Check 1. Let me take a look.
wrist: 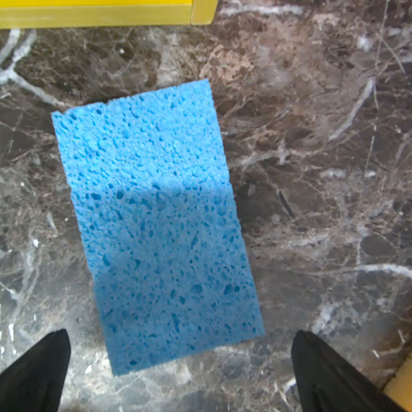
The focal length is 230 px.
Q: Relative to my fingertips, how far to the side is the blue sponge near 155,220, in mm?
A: 10 left
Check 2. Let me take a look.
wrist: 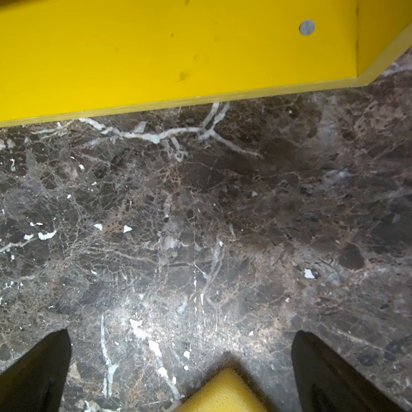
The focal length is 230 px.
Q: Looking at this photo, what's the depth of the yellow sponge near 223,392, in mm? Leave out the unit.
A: 165
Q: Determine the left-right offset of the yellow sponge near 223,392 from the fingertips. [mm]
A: 33 right
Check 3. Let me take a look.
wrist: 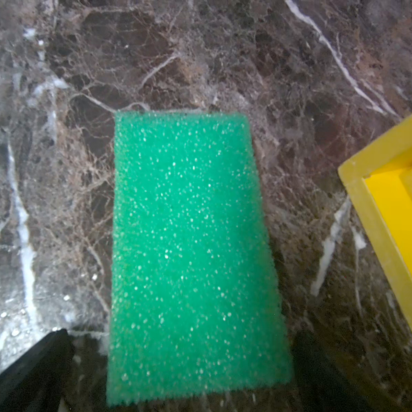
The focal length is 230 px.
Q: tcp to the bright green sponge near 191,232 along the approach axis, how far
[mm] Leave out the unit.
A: 37
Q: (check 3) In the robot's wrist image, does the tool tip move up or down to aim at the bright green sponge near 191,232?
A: up
